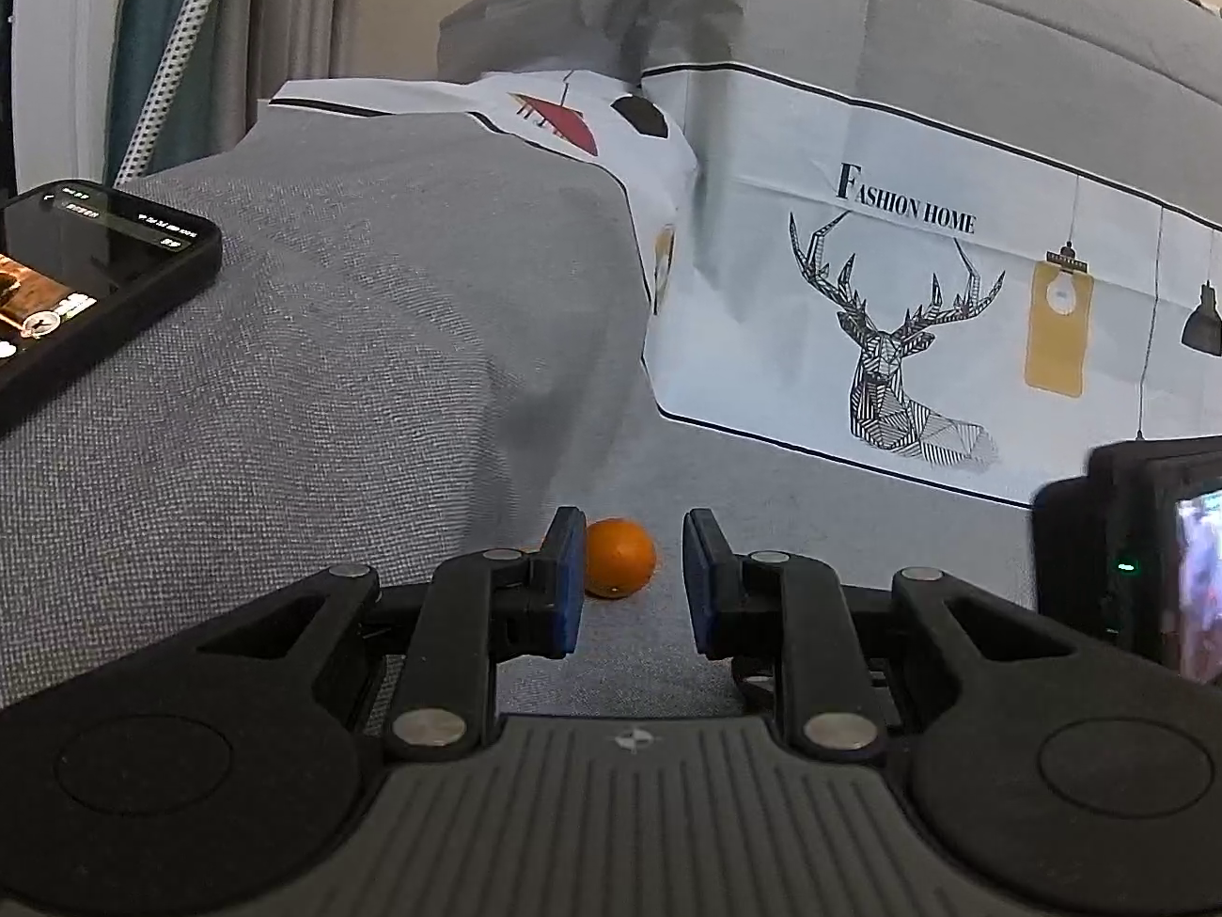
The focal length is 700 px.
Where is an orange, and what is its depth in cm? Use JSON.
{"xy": [620, 557], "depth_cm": 30.6}
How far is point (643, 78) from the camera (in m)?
0.585
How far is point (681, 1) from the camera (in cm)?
55.0
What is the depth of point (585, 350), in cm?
32.3
